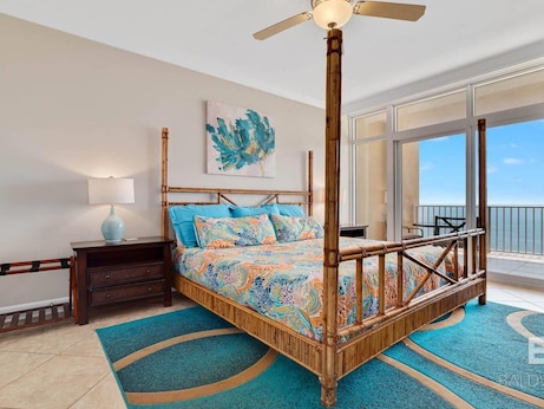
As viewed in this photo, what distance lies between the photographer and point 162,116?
11.8 ft

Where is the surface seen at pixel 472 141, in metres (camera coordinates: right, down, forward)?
(2.73, -0.86, 4.06)

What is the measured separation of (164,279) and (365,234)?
3.27 metres

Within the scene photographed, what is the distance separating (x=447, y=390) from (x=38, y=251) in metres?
3.50

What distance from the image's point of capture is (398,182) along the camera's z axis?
493cm

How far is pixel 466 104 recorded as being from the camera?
13.6 ft

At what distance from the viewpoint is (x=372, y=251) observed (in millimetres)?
1787

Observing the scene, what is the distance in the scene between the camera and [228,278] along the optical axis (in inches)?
93.4

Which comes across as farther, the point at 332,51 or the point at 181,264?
the point at 181,264

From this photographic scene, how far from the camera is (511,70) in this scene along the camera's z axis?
12.1ft

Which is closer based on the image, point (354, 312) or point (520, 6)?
point (354, 312)

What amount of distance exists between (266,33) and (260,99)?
2.12 m

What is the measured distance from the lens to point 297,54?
3574 mm

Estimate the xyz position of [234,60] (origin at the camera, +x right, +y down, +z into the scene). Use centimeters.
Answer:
(-46, -174, 369)

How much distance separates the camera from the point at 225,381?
182 cm

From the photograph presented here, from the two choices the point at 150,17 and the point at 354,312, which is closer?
the point at 354,312

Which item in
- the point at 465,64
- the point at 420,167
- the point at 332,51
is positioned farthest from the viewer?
the point at 420,167

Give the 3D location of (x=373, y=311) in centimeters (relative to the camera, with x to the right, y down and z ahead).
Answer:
(65, 68, 192)

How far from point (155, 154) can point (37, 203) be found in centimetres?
123

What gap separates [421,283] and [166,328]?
6.83 feet

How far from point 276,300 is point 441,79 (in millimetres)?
3987

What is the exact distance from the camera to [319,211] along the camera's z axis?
16.8ft

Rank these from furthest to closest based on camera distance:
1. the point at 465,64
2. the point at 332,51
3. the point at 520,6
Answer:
the point at 465,64 → the point at 520,6 → the point at 332,51
